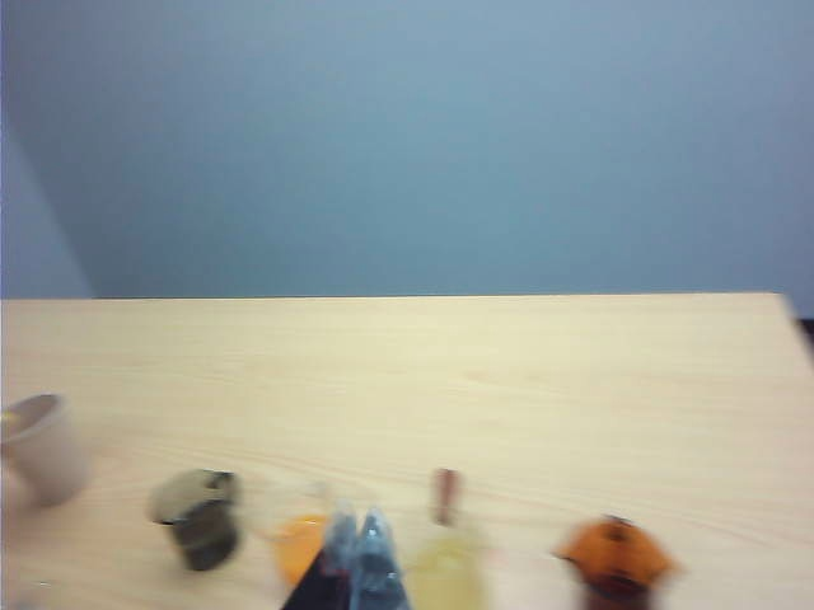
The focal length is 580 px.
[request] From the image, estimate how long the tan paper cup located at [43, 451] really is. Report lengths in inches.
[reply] around 4.3 inches
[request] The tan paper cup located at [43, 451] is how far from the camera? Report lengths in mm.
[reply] That's 552 millimeters.
